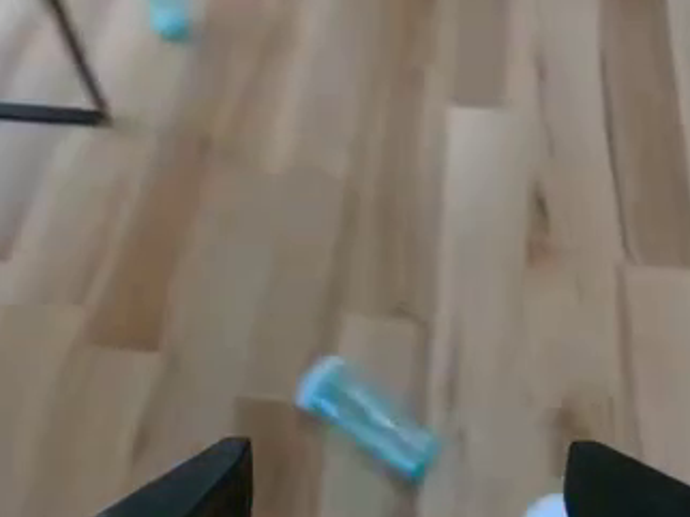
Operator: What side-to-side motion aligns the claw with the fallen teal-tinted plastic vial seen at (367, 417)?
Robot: 0.008 metres to the left
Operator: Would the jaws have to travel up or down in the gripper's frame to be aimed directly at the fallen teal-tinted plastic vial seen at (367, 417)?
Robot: down
